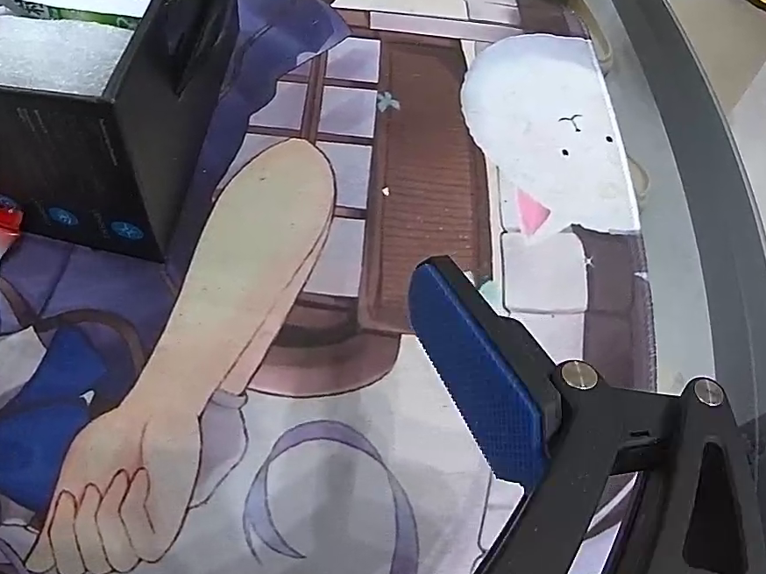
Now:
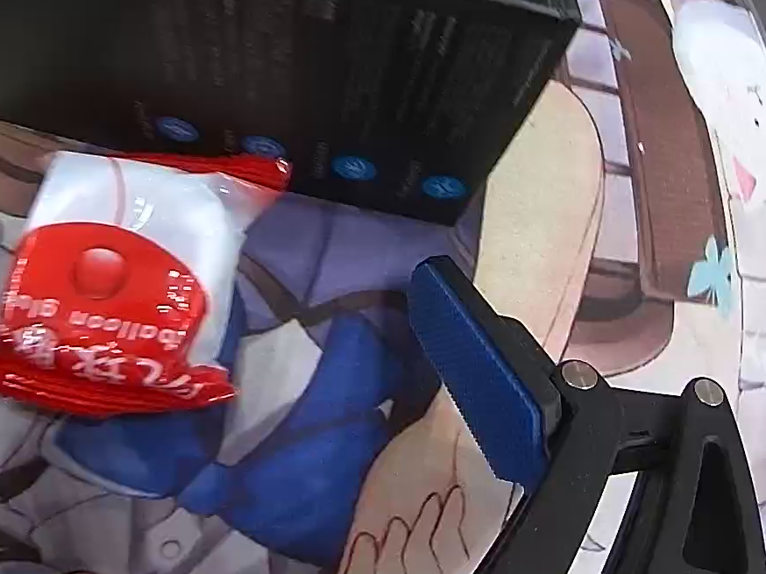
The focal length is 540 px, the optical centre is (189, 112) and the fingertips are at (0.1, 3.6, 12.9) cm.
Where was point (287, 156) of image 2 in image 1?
[21, 208]
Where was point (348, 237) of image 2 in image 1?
[77, 269]
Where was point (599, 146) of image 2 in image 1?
[333, 193]
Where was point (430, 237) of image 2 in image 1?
[144, 271]
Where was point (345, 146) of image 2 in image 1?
[48, 201]
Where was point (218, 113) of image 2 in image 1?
out of view
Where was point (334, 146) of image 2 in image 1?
[42, 201]
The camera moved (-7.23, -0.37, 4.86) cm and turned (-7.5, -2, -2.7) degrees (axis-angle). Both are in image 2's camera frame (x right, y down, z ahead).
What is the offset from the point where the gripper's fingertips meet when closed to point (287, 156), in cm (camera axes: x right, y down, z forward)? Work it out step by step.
Same point in image 1: (21, 208)
Lens distortion: small
Corrected for the turn = (21, 208) rotated by (7.5, 2, 2.7) degrees = (41, 128)
Shift in x = 41 - 287 = -246 px
Pixels from centre = 41 - 189 = -148 px
Depth = (focal length × move right - pixels from centre × move ahead) / shift = (540 × (-7.23) - (-148) × 4.86) / (-246) = (-3904.2 - (-719.28)) / (-246) = -3184.92 / (-246) = 12.9 cm
Right of the camera = (x - centre x) × depth / focal length = (287 - 189) × 12.9 / 540 = 2.3 cm
Down from the camera = (y - centre y) × depth / focal length = (156 - 112) × 12.9 / 540 = 1.1 cm
From the fingertips = (right, down, depth) - fingertips = (2.3, 1.1, 12.9) - (0.1, 3.6, 12.9) = (2.2, -2.5, 0.0) cm
Is that point where the fingertips would close? no
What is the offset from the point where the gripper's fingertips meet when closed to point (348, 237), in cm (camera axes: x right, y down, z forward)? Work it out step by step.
Same point in image 1: (77, 269)
Lens distortion: small
Corrected for the turn = (77, 269) rotated by (7.5, 2, 2.7) degrees = (94, 189)
Shift in x = 94 - 348 = -254 px
Pixels from centre = 94 - 189 = -95 px
Depth = (focal length × move right - pixels from centre × move ahead) / shift = (540 × (-7.23) - (-95) × 4.86) / (-254) = (-3904.2 - (-461.7)) / (-254) = -3442.5 / (-254) = 13.6 cm
Right of the camera ≈ 4.2 cm
Down from the camera ≈ 3.3 cm
From the fingertips = (right, down, depth) - fingertips = (4.2, 3.3, 13.6) - (0.1, 3.6, 12.9) = (4.1, -0.3, 0.7) cm
Is that point where the fingertips would close? maybe
